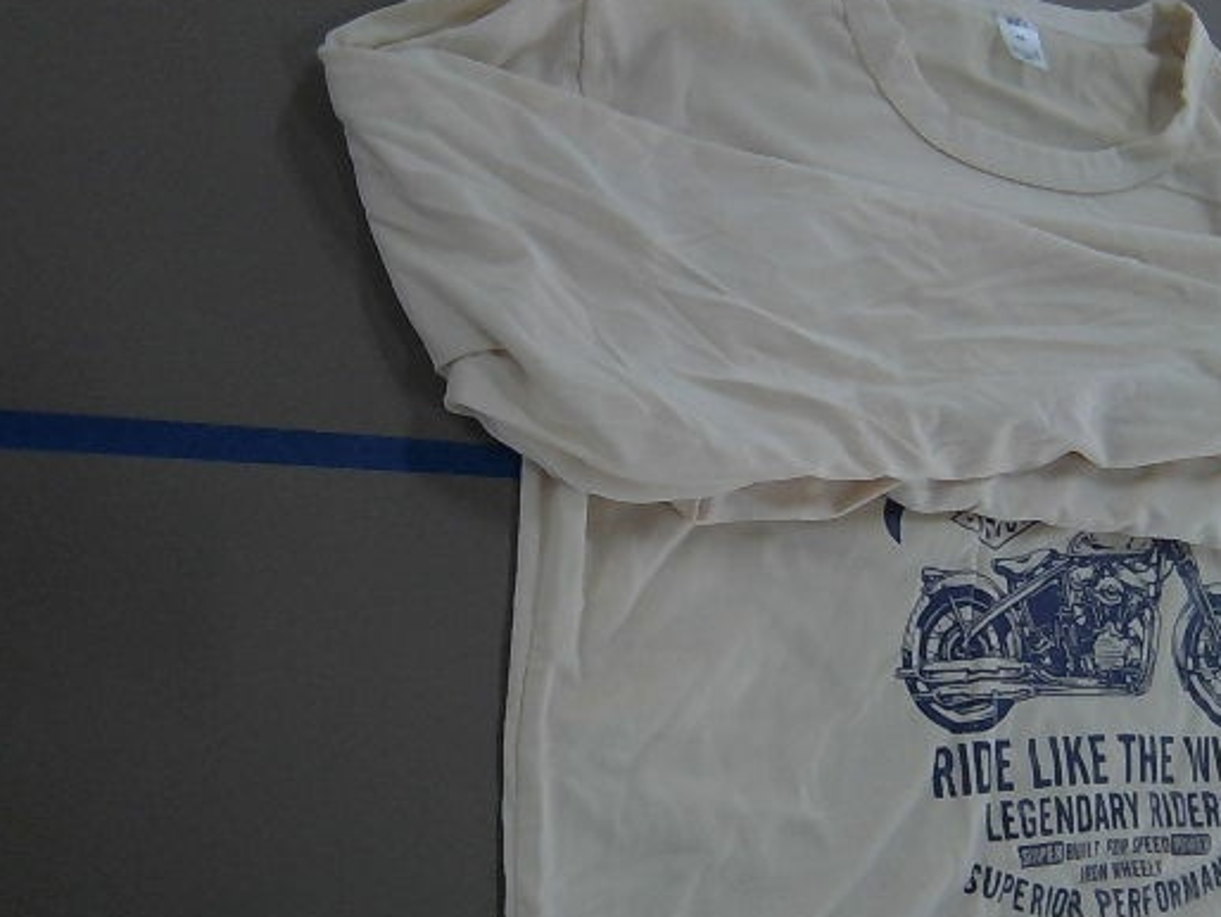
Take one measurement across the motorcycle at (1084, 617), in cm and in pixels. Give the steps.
Real size ≈ 5.9 cm
Endpoints: (1084, 533), (1085, 694)
Size in pixels = sqrt((1085 - 1084)^2 + (694 - 533)^2) = 161 px
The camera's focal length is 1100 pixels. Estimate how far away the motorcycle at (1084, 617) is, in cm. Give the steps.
Depth = focal length * real size / size in pixels = 1100 * 5.9 / 161 = 40.3 cm
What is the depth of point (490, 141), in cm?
33.9
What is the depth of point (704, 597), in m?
0.34
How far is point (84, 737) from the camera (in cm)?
26.9
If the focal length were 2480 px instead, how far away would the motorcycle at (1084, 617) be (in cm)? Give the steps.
Depth = focal length * real size / size in pixels = 2480 * 5.9 / 161 = 90.9 cm
